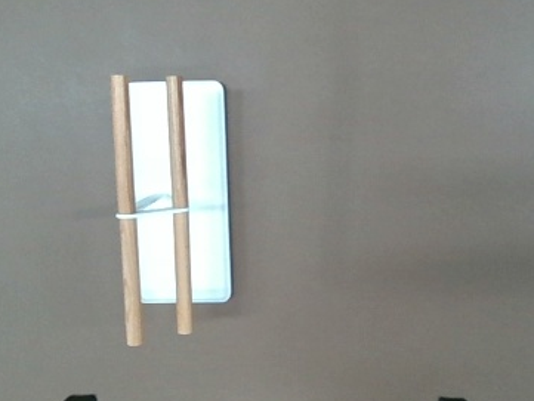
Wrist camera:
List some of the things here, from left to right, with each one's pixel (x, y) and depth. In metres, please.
wooden stick: [133, 314]; 0.520 m
wooden stick: [175, 85]; 0.535 m
white rectangular plate: [203, 99]; 0.602 m

